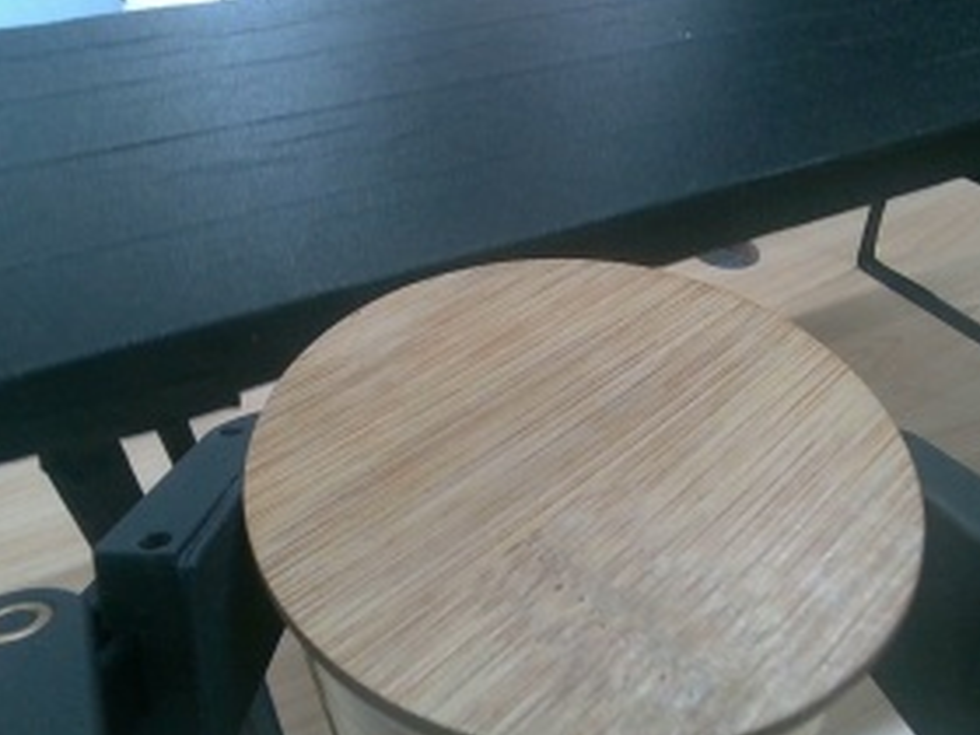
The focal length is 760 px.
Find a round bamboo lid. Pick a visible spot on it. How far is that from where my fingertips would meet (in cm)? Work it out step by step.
Where the fingertips would meet: pixel (558, 453), depth: about 11.2 cm
Round bamboo lid: pixel (572, 446), depth: about 6.6 cm
Forward = object depth - fingertip depth = 6.6 - 11.2 = -4.6 cm
Right of the fingertips: about -0.3 cm
Down from the fingertips: about -0.3 cm
Straight-line distance = sqrt(forward^2 + right^2 + down^2) = sqrt((-4.6)^2 + (-0.3)^2 + (-0.3)^2) = 4.6 cm
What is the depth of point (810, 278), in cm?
51.6
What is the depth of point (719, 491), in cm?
6.2
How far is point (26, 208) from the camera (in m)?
0.153
